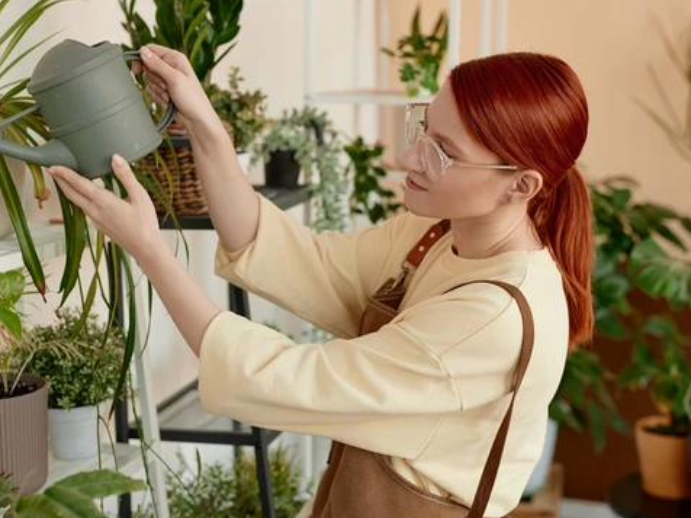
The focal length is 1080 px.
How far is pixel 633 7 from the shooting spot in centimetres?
355

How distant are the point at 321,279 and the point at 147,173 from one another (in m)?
0.31

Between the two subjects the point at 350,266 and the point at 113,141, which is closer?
the point at 113,141

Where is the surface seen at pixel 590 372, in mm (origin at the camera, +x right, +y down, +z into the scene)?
(721, 334, 3202)

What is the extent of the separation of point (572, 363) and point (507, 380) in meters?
1.98

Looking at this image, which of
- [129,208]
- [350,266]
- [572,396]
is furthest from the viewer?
[572,396]

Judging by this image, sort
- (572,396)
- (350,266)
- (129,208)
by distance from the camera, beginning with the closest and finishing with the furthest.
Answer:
(129,208)
(350,266)
(572,396)

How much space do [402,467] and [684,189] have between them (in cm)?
257

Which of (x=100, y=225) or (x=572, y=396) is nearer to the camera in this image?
(x=100, y=225)

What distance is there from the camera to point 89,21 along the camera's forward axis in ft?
6.11

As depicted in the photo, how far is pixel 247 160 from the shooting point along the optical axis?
1.90m

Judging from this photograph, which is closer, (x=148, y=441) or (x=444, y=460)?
(x=444, y=460)

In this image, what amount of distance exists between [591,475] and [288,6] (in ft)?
6.74

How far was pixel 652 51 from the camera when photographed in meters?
3.56

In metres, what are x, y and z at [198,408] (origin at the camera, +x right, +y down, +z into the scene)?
(-0.29, 0.29, 2.11)

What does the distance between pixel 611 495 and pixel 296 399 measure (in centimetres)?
230

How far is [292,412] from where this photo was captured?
1216 millimetres

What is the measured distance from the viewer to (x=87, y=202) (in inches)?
45.2

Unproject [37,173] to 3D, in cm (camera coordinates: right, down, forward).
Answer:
(-37, -10, 127)

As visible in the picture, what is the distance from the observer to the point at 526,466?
140cm

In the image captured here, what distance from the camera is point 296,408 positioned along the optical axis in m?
1.20

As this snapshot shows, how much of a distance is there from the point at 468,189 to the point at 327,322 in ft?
1.22

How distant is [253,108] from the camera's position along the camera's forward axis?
187 centimetres
